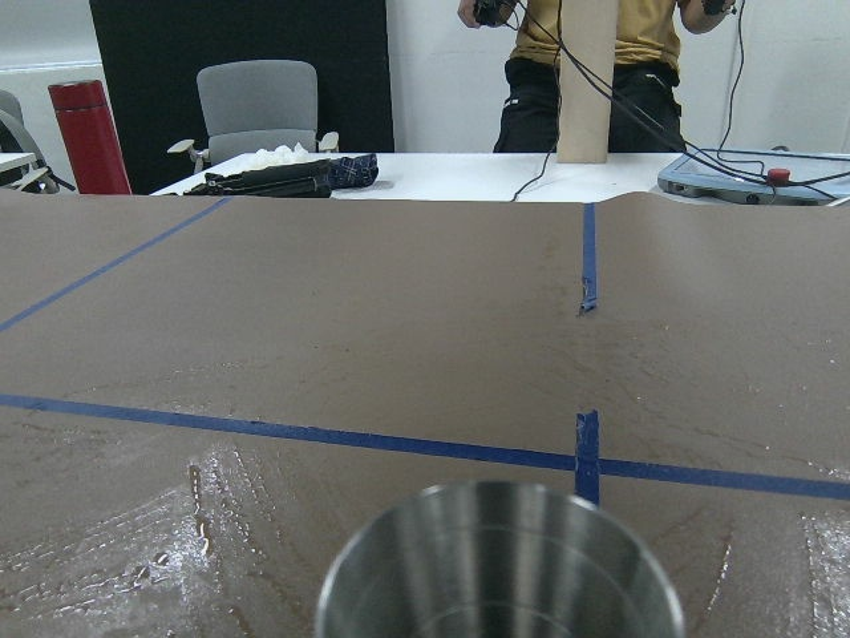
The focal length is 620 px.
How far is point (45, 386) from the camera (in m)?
0.363
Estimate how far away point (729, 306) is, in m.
0.406
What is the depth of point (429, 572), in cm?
10.1
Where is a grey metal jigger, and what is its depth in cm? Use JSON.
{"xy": [470, 558], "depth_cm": 10.3}
